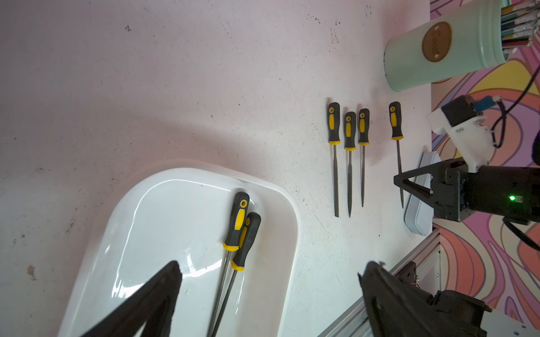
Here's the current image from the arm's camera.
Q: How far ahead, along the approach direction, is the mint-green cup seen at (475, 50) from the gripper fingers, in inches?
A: 10.8 in.
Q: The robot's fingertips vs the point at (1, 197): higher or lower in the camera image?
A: Lower.
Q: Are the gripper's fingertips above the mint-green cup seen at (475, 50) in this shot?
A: No.
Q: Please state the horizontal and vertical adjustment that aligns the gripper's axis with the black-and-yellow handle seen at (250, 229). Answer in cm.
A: 2.3 cm left, 6.9 cm down.
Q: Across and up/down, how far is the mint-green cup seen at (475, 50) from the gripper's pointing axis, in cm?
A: 31.8 cm right, 10.6 cm up.
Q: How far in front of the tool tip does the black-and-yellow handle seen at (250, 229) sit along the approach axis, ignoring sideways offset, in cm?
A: 9.7 cm.
